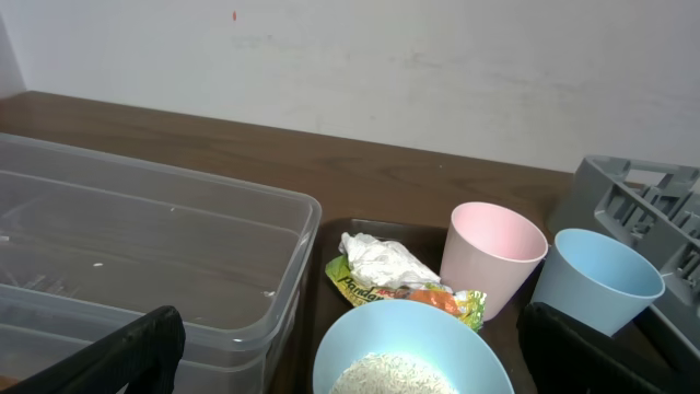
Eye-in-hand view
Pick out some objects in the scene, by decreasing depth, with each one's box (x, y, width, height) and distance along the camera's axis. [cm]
1. pink plastic cup: [440, 202, 108, 119], 31.9 cm
2. clear plastic container: [0, 135, 320, 258], 31.9 cm
3. gray plastic dish rack: [548, 157, 152, 215], 31.6 cm
4. crumpled white tissue: [339, 233, 101, 56], 30.9 cm
5. dark brown tray: [271, 219, 394, 175], 29.8 cm
6. light blue cup: [532, 229, 133, 107], 29.7 cm
7. colorful snack wrapper: [325, 255, 161, 77], 25.6 cm
8. light blue cup: [313, 300, 201, 94], 24.9 cm

